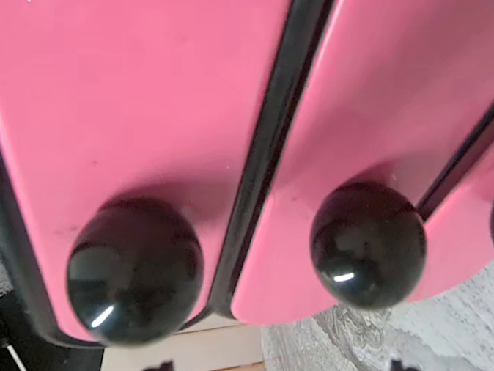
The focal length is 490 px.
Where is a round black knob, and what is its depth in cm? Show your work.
Location: (138, 260)
Endpoints: (68, 272), (201, 272)
Size in the image = 201 - 68 = 133 px
Real size: about 2.9 cm
Distance from the camera = focal length * real size / size in the image = 490 * 2.9 / 133 = 10.7 cm
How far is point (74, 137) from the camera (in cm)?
9.3
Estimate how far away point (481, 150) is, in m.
0.13
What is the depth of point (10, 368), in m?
0.23
